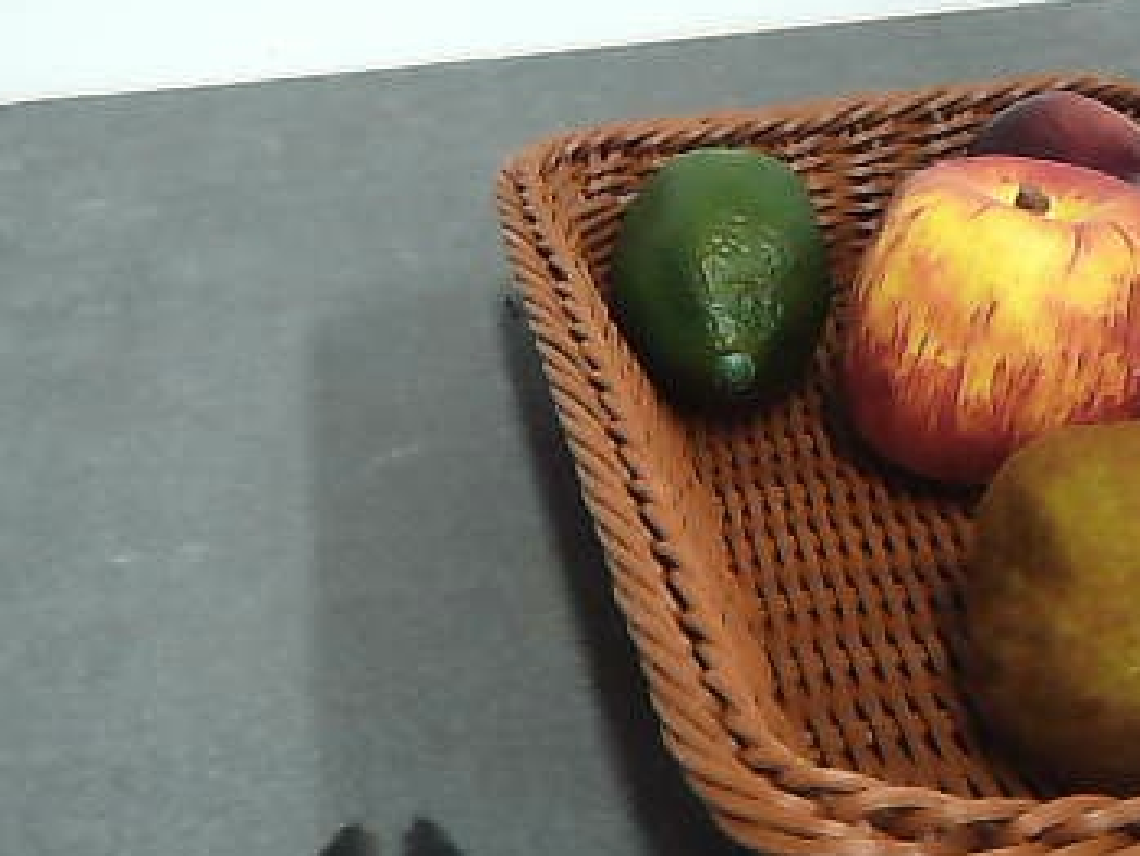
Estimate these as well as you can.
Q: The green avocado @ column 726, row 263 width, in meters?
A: I'd say 0.054 meters.
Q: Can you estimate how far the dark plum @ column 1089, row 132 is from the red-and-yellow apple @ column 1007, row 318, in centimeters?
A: Straight line: 9.2 centimeters.
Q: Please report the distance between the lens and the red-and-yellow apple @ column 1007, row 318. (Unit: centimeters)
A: That's 31.0 centimeters.
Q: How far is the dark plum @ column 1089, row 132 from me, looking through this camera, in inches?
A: The depth is 14.5 inches.
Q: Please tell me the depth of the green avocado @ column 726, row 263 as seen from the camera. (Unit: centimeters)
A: 36.1 centimeters from the camera.
